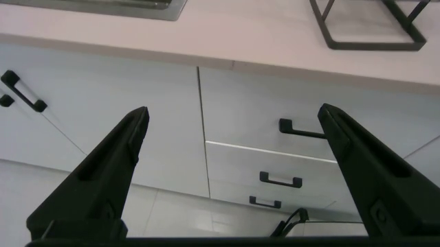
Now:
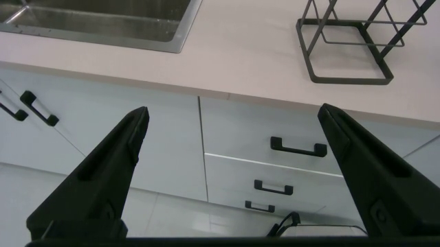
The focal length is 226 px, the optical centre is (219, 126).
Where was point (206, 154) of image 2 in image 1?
[207, 142]
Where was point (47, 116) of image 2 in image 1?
[33, 101]
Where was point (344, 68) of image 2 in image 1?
[365, 35]
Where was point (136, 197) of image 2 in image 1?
[135, 194]
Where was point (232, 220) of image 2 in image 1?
[236, 218]
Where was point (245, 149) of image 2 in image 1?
[251, 134]
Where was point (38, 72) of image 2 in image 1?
[16, 43]
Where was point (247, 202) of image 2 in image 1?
[251, 198]
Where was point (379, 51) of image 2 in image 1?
[407, 15]
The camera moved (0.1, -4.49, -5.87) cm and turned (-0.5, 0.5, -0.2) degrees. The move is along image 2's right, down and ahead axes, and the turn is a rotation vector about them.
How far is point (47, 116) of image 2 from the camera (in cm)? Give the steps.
Match in image 1: (33, 101)
Lens distortion: small
With the camera's turn undone = (33, 101) rotated by (0.5, -0.5, 0.2) degrees = (30, 98)
Disparity in y = 98 - 116 = -18 px
Pixels from centre = 98 - 126 = -28 px
Depth = (focal length · move down - pixels from centre · move ahead) / disparity = (226 · (-4.49) - (-28) · (-5.87)) / (-18) = (-1014.74 - 164.36) / (-18) = -1179.1 / (-18) = 65.5 cm
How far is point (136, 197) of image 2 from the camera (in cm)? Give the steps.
Match in image 1: (135, 194)
Lens distortion: small
With the camera's turn undone = (135, 194) rotated by (0.5, -0.5, 0.2) degrees = (133, 192)
Disparity in y = 192 - 197 = -5 px, too small to triangulate
Depth ≈ 113.8 cm
